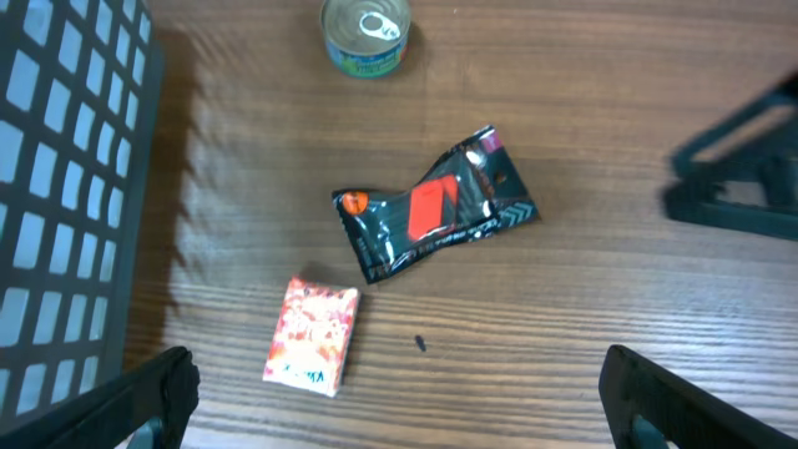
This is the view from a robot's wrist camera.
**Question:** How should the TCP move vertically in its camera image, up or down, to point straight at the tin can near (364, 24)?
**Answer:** up

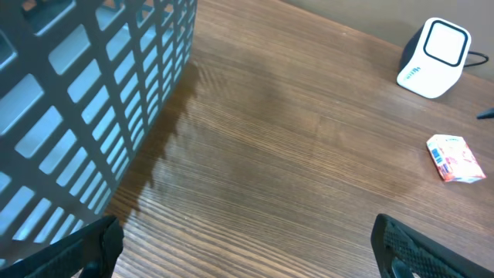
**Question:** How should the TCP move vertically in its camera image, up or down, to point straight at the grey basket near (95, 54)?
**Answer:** up

